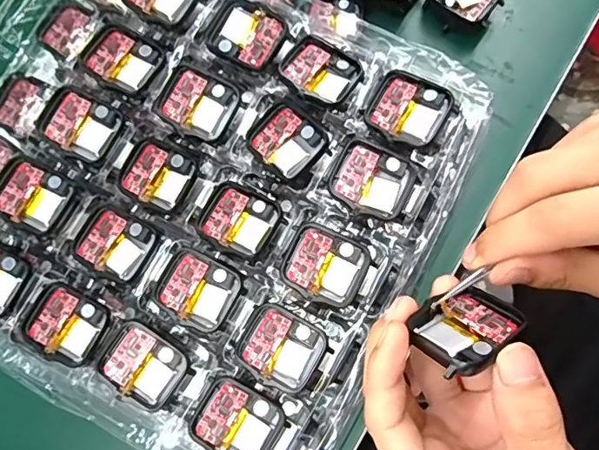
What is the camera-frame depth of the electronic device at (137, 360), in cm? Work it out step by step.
Edge pixels: (110, 344), (176, 389)
Actual size parallel to the image plane ≈ 4.2 cm
Size in the image = √((176 − 110)² + (389 − 344)²) = 80 px
Focal length ≈ 490 px
Distance from the camera = focal length × actual size ÷ size in the image = 490 × 4.2 ÷ 80 = 25.7 cm
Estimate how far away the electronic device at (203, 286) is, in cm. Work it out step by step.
Edge pixels: (163, 273), (230, 309)
Actual size parallel to the image plane ≈ 4.2 cm
Size in the image = √((230 − 163)² + (309 − 273)²) = 76 px
Distance from the camera = focal length × actual size ÷ size in the image = 490 × 4.2 ÷ 76 = 27.1 cm
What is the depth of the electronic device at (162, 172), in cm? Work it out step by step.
Edge pixels: (127, 160), (188, 191)
Actual size parallel to the image plane ≈ 4.0 cm
Size in the image = √((188 − 127)² + (191 − 160)²) = 68 px
Distance from the camera = focal length × actual size ÷ size in the image = 490 × 4.0 ÷ 68 = 28.8 cm
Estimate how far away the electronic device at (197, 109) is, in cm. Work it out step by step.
Edge pixels: (165, 89), (230, 121)
Actual size parallel to the image plane ≈ 4.2 cm
Size in the image = √((230 − 165)² + (121 − 89)²) = 72 px
Distance from the camera = focal length × actual size ÷ size in the image = 490 × 4.2 ÷ 72 = 28.6 cm
